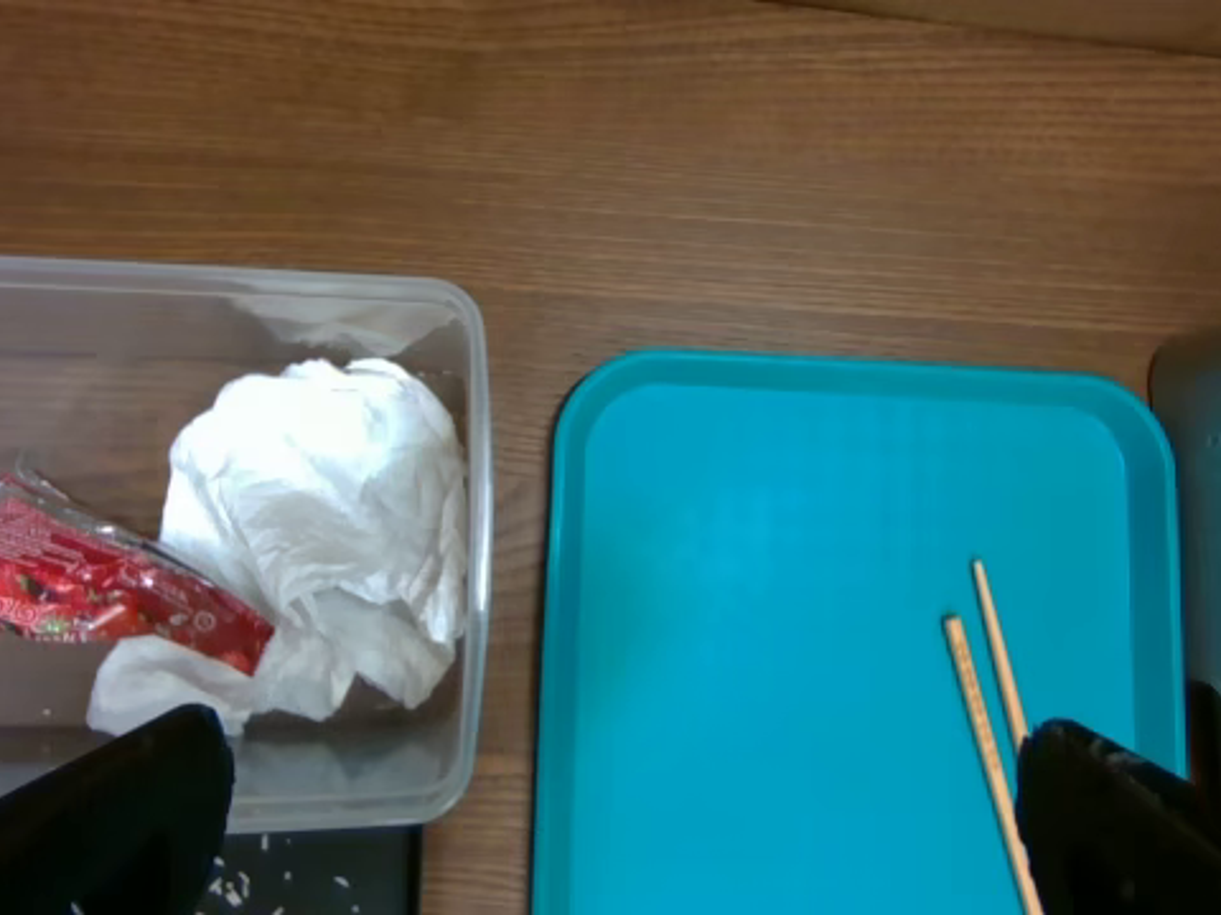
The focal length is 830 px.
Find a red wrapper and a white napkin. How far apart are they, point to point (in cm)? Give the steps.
Red wrapper: pixel (52, 575), depth ≈ 32.3 cm
White napkin: pixel (316, 486), depth ≈ 34.7 cm
Gap across the image ≈ 10.3 cm
Depth gap = 34.7 - 32.3 = 2.4 cm
Distance = sqrt(gap across the image^2 + depth gap^2) = sqrt(10.3^2 + 2.4^2) = 10.6 cm
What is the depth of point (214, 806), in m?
0.093
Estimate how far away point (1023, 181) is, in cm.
43.9
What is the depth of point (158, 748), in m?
0.081
